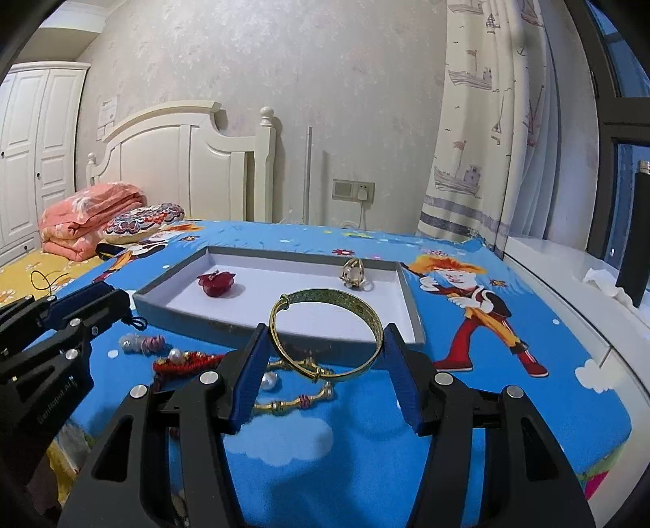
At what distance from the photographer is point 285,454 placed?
0.401ft

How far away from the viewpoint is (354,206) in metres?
1.04

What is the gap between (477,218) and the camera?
2.161 ft

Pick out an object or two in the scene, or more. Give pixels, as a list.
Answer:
- gold bangle [327,335]

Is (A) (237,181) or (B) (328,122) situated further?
(A) (237,181)

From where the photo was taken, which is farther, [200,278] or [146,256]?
[146,256]

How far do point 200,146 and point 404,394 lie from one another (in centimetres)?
126.3

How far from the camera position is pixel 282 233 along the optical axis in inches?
21.44

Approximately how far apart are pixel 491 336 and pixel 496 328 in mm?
21

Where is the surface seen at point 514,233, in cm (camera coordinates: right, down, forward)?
(44.0, -8.3, 46.7)

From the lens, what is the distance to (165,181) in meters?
1.07

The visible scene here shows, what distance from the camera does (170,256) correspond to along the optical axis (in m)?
0.40

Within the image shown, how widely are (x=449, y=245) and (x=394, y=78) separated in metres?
0.78

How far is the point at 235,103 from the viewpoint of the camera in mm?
926

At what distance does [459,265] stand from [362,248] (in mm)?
195

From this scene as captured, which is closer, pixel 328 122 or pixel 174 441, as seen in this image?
pixel 174 441

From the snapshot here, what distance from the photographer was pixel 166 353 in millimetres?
189

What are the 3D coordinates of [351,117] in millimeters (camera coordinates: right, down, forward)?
(99, -624, 900)
